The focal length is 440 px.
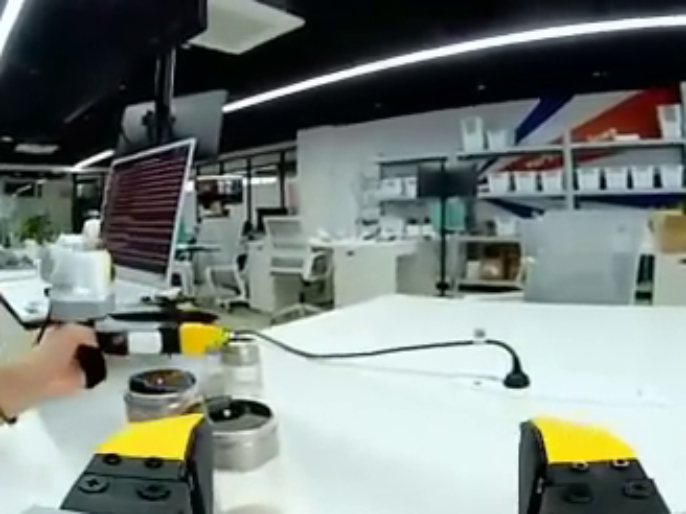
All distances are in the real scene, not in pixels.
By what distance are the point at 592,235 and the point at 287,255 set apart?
9.859 ft

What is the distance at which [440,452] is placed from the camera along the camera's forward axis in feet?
1.30

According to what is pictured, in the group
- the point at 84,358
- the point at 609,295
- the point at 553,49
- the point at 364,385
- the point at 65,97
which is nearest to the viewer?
the point at 84,358

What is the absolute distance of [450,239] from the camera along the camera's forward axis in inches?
199.13

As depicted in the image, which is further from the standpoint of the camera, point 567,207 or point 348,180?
point 348,180

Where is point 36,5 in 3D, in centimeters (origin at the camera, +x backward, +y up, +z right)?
(-234.3, 184.4, -239.1)

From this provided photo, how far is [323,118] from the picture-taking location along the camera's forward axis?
585.0cm

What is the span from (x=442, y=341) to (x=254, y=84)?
15.043ft

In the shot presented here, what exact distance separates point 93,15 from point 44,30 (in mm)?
3170

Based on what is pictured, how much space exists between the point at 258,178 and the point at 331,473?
18.701 ft

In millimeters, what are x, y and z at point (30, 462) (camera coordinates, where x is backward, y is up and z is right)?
(-320, -210, -311)

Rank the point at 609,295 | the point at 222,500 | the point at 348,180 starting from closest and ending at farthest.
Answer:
the point at 222,500 → the point at 609,295 → the point at 348,180

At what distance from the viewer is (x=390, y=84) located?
5175 millimetres

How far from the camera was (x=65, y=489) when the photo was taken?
11.51 inches

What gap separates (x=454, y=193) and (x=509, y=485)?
390.6 cm

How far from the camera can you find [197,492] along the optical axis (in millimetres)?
86

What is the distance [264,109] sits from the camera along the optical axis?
5.44m

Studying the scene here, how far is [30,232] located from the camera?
256.2 cm

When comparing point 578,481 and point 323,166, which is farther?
point 323,166

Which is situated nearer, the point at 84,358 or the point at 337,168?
the point at 84,358

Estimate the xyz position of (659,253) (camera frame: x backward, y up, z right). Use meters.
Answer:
(-2.184, -0.017, 1.920)

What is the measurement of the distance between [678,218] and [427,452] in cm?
258.8

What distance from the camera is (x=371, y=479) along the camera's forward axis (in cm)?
35.7
